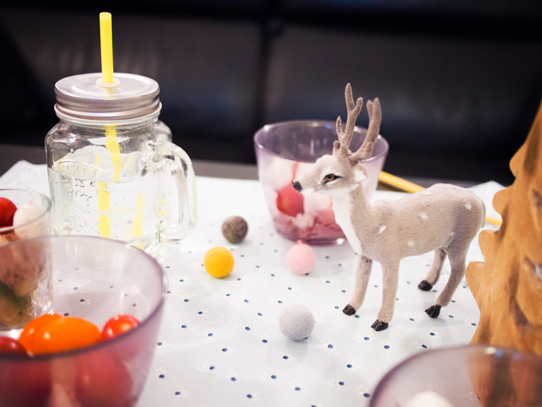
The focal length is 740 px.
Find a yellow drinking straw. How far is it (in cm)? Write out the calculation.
Location: (109, 129)
Edge pixels: (107, 13), (107, 237)
Size in pixels = 237 - 13 = 224 px
Actual size ≈ 16.7 cm
Distance from the camera = focal length × actual size / size in pixels = 740 × 16.7 / 224 = 55.2 cm
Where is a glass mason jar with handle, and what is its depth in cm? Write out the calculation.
Location: (117, 163)
Edge pixels: (78, 76), (154, 245)
Size in pixels = √((154 - 78)² + (245 - 76)²) = 185 px
Actual size ≈ 14.2 cm
Distance from the camera = focal length × actual size / size in pixels = 740 × 14.2 / 185 = 56.8 cm
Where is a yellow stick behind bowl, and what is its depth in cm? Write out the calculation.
Location: (416, 188)
Edge pixels: (379, 175), (501, 222)
Size in pixels = √((501 - 379)² + (222 - 175)²) = 131 px
Actual size ≈ 13.0 cm
Distance from the camera = focal length × actual size / size in pixels = 740 × 13.0 / 131 = 73.4 cm
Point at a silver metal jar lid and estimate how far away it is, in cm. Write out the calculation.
Location: (106, 97)
Edge pixels: (56, 97), (158, 97)
Size in pixels = 158 - 56 = 102 px
Actual size ≈ 7.4 cm
Distance from the camera = focal length × actual size / size in pixels = 740 × 7.4 / 102 = 53.7 cm
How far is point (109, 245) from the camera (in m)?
0.448
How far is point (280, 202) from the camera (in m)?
0.623
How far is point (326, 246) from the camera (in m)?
0.627
